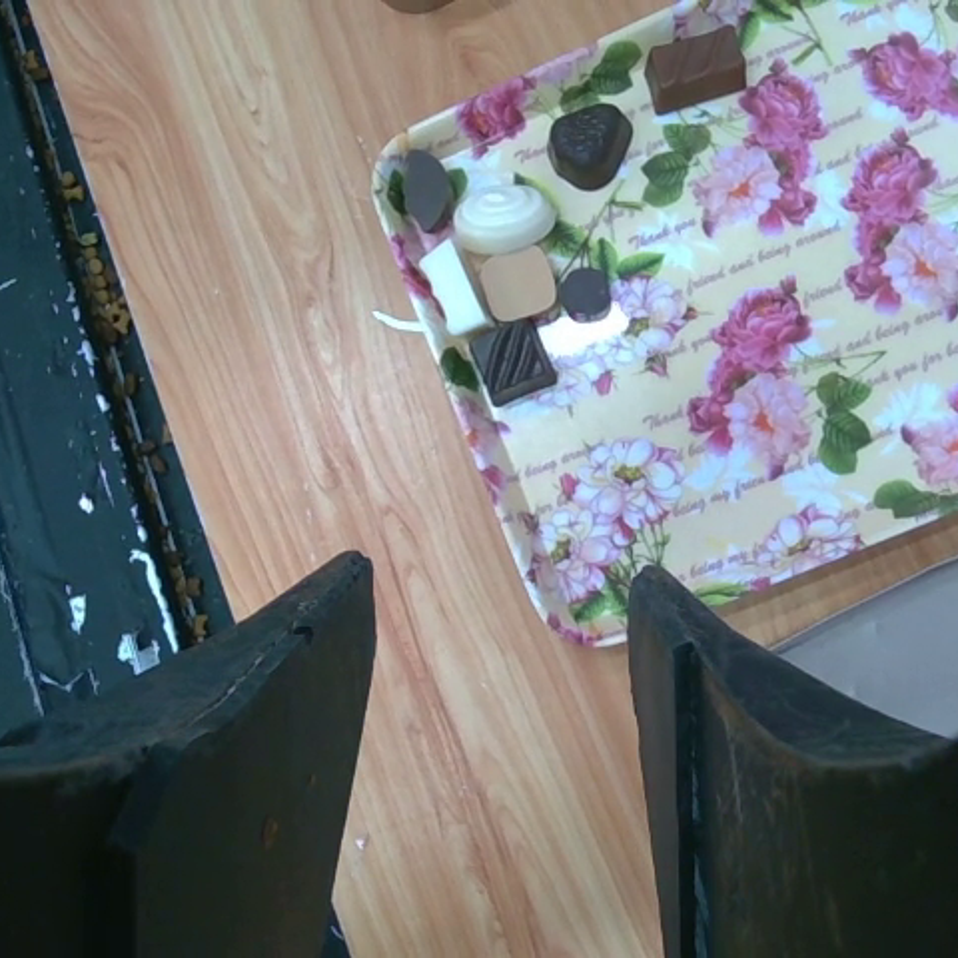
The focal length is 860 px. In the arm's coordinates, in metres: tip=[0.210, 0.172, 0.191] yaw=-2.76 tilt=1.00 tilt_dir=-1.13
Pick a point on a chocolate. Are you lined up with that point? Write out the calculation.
Chocolate: at (697, 68)
Spot straight below the gripper: (563, 578)
Error right in the image ≈ 0.054 m
Error up in the image ≈ 0.190 m
Image right, in the arm's axes = (cos(yaw), sin(yaw)) = (cos(-2.76), sin(-2.76)) = (-0.928, -0.372)
Image up, in the arm's axes = (-sin(yaw), cos(yaw)) = (0.372, -0.928)
Move = error right · image right + error up · image up = 0.054 · (-0.928, -0.372) + 0.190 · (0.372, -0.928) = (0.021, -0.196) m
Target = tip + move = (0.210, 0.172) + (0.021, -0.196) = (0.231, -0.024) m
Distance to move = √(0.021² + (-0.196)²) = 0.197 m
Lined up (within 0.02 m)? 0.197 ≥ 0.02, so no
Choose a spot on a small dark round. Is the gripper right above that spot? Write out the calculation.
Small dark round: at (585, 290)
Spot straight below the gripper: (563, 578)
Error right in the image ≈ 0.010 m
Error up in the image ≈ 0.108 m
Image right, in the arm's axes = (cos(yaw), sin(yaw)) = (cos(-2.76), sin(-2.76)) = (-0.928, -0.372)
Image up, in the arm's axes = (-sin(yaw), cos(yaw)) = (0.372, -0.928)
Move = error right · image right + error up · image up = 0.010 · (-0.928, -0.372) + 0.108 · (0.372, -0.928) = (0.031, -0.104) m
Target = tip + move = (0.210, 0.172) + (0.031, -0.104) = (0.241, 0.068) m
Distance to move = √(0.031² + (-0.104)²) = 0.109 m
Lined up (within 0.02 m)? 0.109 ≥ 0.02, so no
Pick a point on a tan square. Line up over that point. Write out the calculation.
Tan square: at (519, 288)
Spot straight below the gripper: (563, 578)
Error right in the image ≈ -0.014 m
Error up in the image ≈ 0.109 m
Image right, in the arm's axes = (cos(yaw), sin(yaw)) = (cos(-2.76), sin(-2.76)) = (-0.928, -0.372)
Image up, in the arm's axes = (-sin(yaw), cos(yaw)) = (0.372, -0.928)
Move = error right · image right + error up · image up = -0.014 · (-0.928, -0.372) + 0.109 · (0.372, -0.928) = (0.054, -0.096) m
Target = tip + move = (0.210, 0.172) + (0.054, -0.096) = (0.264, 0.076) m
Distance to move = √(0.054² + (-0.096)²) = 0.110 m
Already lined up (within 0.02 m)? 0.110 ≥ 0.02, so no
